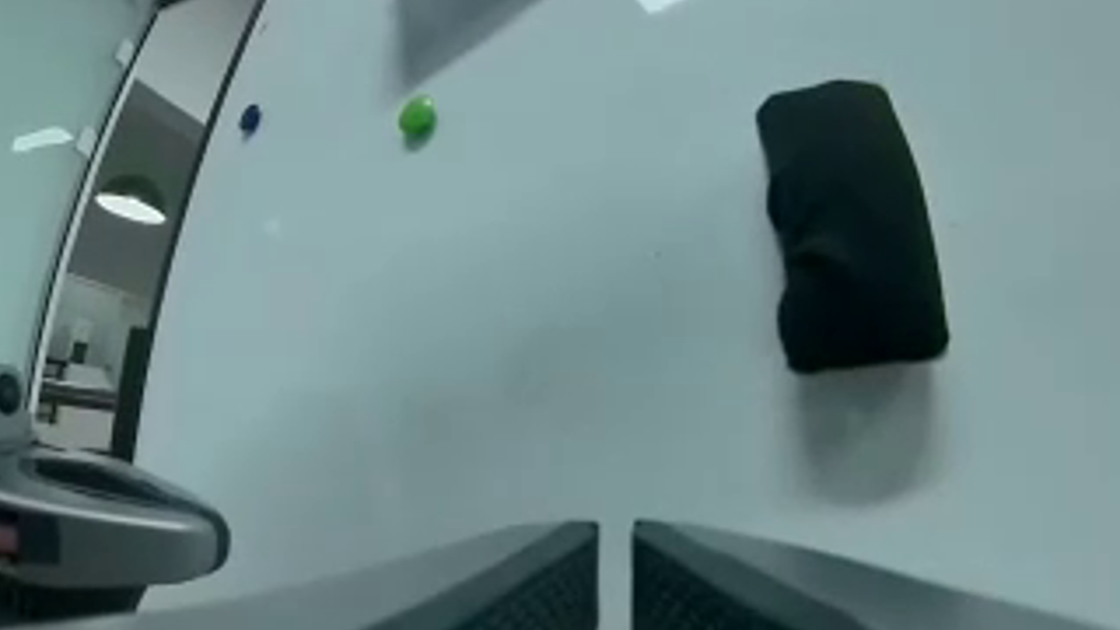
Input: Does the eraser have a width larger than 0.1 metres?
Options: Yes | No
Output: No
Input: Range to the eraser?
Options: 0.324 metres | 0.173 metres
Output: 0.173 metres
